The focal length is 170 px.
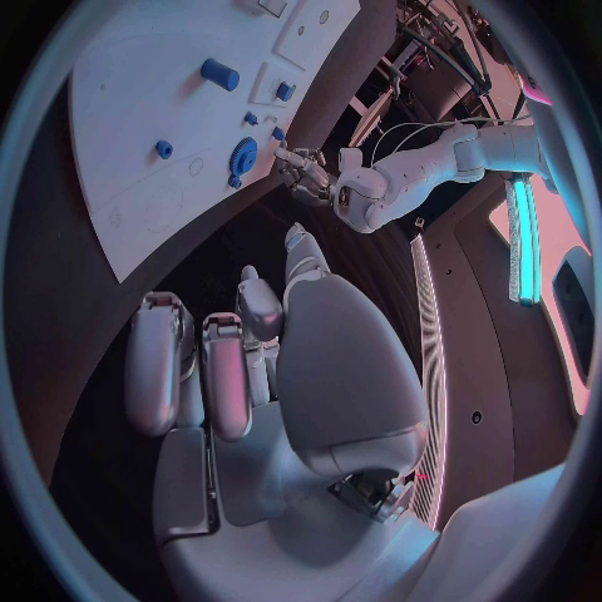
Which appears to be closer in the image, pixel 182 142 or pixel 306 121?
pixel 182 142

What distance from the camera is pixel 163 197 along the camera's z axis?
0.516 ft

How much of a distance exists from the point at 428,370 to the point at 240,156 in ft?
5.735

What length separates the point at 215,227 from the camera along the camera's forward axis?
367 mm

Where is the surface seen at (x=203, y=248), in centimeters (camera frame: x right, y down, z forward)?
(-22.0, -9.9, 36.0)

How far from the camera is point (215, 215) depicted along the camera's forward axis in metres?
0.332

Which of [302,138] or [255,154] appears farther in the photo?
[302,138]

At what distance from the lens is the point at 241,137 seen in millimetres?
215

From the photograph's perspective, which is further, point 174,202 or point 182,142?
point 174,202

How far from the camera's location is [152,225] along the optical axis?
16.5 centimetres

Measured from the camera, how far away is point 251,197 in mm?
443

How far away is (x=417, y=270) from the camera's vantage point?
208.7 cm

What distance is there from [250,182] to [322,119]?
0.328m

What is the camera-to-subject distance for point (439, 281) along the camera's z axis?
1679 millimetres

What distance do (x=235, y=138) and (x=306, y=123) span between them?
0.274 metres

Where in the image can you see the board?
(138, 112)

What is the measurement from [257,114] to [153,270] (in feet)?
0.894

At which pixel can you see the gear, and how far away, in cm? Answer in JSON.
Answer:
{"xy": [242, 157], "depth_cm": 23.7}

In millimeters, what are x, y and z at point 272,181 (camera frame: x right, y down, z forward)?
(-77, -314, 499)
